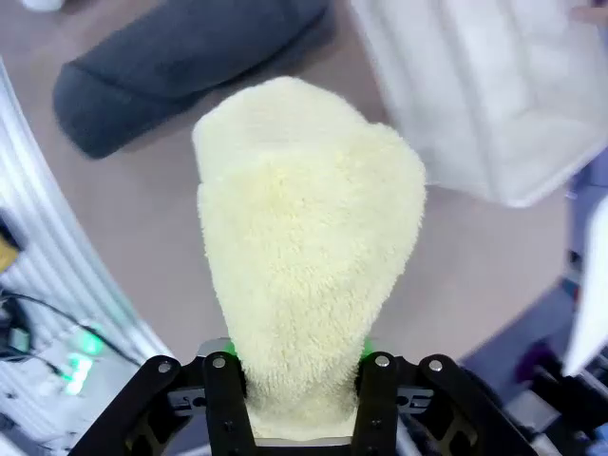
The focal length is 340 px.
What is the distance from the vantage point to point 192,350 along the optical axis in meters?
0.35

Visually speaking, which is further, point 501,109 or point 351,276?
point 501,109

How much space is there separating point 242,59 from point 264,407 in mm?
215

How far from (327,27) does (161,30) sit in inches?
4.72

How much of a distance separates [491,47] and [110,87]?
391 mm

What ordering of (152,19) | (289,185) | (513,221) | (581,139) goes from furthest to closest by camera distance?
(513,221), (581,139), (152,19), (289,185)

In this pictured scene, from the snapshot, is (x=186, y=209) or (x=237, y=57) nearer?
(x=237, y=57)

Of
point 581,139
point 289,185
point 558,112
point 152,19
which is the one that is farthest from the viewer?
point 558,112

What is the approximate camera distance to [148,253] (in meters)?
0.30

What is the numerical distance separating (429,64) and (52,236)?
0.50 m

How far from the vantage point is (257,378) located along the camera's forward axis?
0.341 feet

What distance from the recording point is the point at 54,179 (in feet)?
0.84

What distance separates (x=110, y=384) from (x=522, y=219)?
0.66 meters

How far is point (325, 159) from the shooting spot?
0.297 ft

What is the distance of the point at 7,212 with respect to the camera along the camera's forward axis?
36.5 centimetres

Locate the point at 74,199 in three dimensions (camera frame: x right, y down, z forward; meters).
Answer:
(-0.213, -0.034, 0.268)

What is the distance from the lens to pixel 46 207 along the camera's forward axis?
0.38 metres

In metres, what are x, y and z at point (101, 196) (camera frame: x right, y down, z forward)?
(-0.185, -0.036, 0.275)

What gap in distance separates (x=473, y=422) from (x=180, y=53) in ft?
0.80

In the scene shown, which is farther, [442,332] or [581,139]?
[442,332]

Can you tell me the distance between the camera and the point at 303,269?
9.2cm

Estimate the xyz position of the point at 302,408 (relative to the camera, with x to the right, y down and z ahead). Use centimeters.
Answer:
(-0.1, 6.0, 10.9)

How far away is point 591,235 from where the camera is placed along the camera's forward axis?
1.705ft
